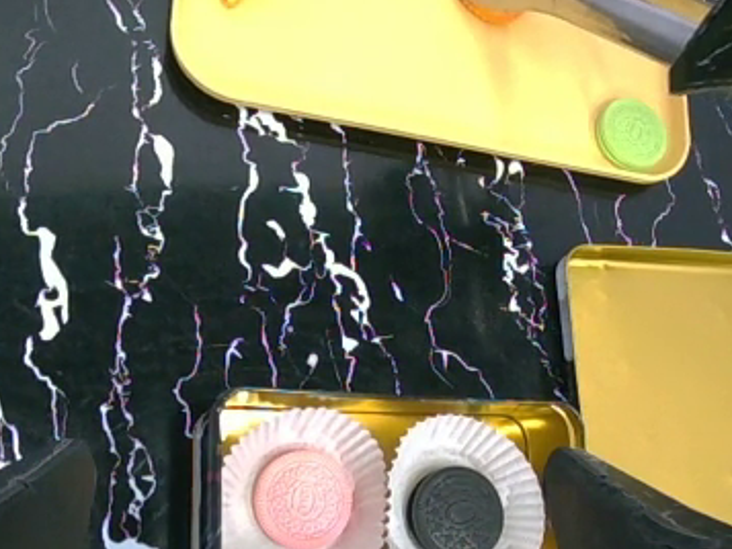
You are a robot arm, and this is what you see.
Say the depth of the surface at (521, 304).
Options: 43.6 centimeters | 5.7 centimeters | 11.3 centimeters | 22.2 centimeters
=> 43.6 centimeters
What distance is the surface at (263, 25) from the camera at?
Options: 25.4 centimeters | 43.0 centimeters
=> 43.0 centimeters
Of the surface at (527, 371) and the surface at (571, 429), which one is farther from the camera?
Options: the surface at (527, 371) | the surface at (571, 429)
=> the surface at (527, 371)
Quick sanity check: the surface at (173, 60) more than 20 centimeters out from the camera?
Options: No | Yes
=> Yes
